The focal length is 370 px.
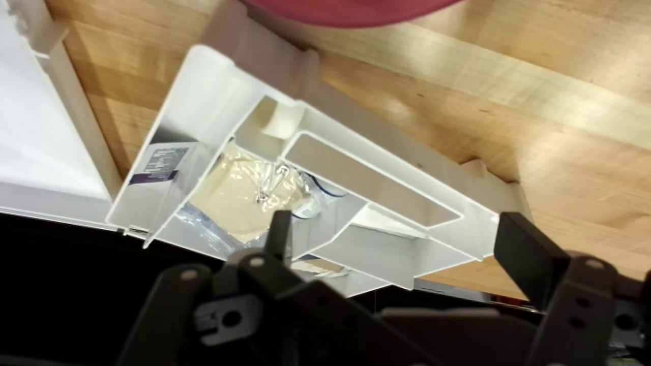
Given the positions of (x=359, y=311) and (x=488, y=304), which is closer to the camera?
(x=359, y=311)

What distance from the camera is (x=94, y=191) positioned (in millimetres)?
323

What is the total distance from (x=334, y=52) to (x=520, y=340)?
144 mm

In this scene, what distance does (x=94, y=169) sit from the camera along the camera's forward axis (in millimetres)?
248

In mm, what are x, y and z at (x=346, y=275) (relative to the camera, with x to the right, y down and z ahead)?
(21, 93, 374)

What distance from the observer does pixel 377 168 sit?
7.46 inches

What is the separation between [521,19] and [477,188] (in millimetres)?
92

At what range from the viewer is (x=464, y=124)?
8.47 inches

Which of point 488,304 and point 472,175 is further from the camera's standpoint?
point 488,304

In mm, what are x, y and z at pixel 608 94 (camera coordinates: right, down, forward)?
(144, -45, 190)

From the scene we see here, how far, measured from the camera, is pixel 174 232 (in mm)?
301

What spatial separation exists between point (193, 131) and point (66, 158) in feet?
0.398

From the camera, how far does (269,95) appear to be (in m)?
0.153

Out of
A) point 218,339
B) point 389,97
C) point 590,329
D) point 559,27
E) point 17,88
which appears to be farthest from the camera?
point 17,88

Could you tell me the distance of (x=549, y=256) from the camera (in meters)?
0.125

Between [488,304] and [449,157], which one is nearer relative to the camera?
[449,157]

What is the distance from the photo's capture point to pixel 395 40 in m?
0.174

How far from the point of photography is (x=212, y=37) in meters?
0.140

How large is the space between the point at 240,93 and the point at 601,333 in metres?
0.165

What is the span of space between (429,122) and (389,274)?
0.432 ft

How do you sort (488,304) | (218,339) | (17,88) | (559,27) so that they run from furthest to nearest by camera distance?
1. (488,304)
2. (17,88)
3. (559,27)
4. (218,339)

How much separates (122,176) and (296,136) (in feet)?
0.650

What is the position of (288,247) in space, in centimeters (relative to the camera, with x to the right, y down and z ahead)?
(-1.3, 2.2, 12.9)
